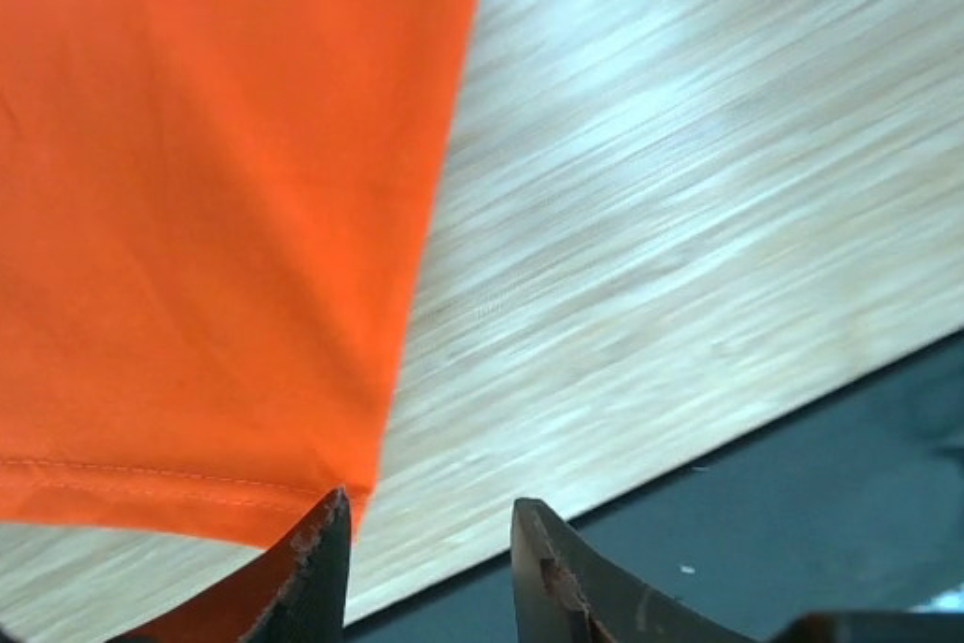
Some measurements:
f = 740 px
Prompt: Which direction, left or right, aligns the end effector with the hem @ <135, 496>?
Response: left

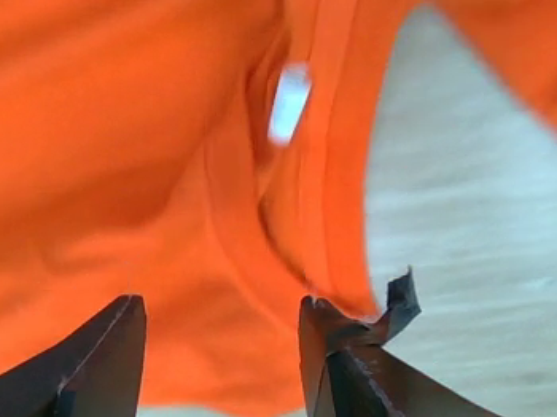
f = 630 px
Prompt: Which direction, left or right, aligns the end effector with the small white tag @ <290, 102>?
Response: right

